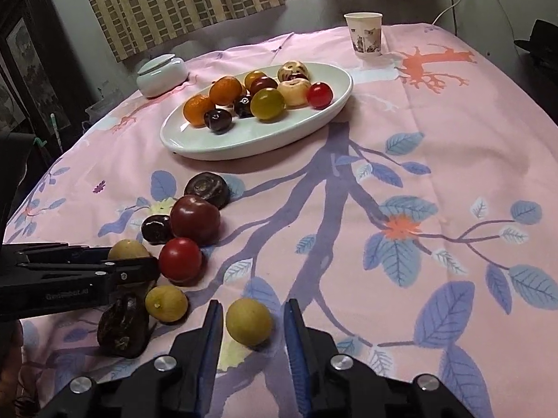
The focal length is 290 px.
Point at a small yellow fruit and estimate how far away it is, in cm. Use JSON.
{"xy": [249, 321], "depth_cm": 14.7}
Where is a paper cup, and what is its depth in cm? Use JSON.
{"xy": [364, 35], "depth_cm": 40.0}
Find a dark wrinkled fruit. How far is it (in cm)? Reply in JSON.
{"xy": [125, 326], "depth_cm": 17.1}
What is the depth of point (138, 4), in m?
0.976
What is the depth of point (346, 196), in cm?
21.6
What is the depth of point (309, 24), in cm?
97.8
